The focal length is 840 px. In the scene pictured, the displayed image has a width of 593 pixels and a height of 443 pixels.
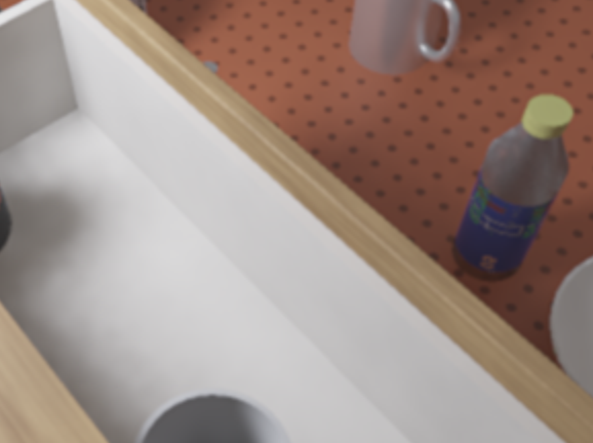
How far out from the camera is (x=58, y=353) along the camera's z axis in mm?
503

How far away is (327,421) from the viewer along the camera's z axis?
48.8cm

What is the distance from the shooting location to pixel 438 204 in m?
0.803

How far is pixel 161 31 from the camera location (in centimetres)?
49.7

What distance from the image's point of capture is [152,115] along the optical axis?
0.526 metres

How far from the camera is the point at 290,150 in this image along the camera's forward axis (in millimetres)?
445

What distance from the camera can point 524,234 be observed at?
703mm
